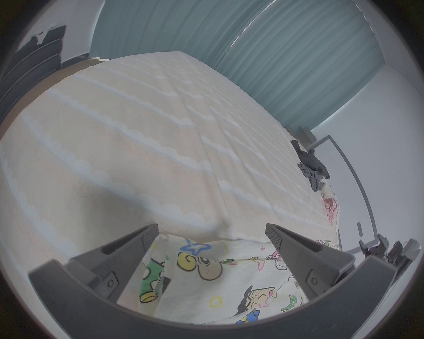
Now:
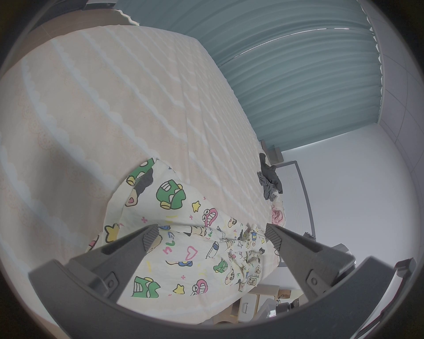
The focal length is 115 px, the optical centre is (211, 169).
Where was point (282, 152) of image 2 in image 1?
[312, 131]
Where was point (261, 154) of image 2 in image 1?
[293, 142]
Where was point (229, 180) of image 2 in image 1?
[277, 192]
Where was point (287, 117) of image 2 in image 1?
[303, 92]
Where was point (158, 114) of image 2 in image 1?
[161, 148]
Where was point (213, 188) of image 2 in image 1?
[263, 215]
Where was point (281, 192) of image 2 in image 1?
[328, 177]
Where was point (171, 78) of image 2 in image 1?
[166, 95]
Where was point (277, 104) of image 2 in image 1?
[288, 83]
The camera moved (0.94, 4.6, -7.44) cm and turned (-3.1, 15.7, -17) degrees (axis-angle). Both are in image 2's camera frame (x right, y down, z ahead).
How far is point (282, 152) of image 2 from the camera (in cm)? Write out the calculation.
Match in image 1: (312, 131)
Lens distortion: too large to triangulate
Estimated depth ~ 187.2 cm
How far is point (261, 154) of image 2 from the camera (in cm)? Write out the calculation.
Match in image 1: (293, 142)
Lens distortion: too large to triangulate
Estimated depth ~ 112.5 cm
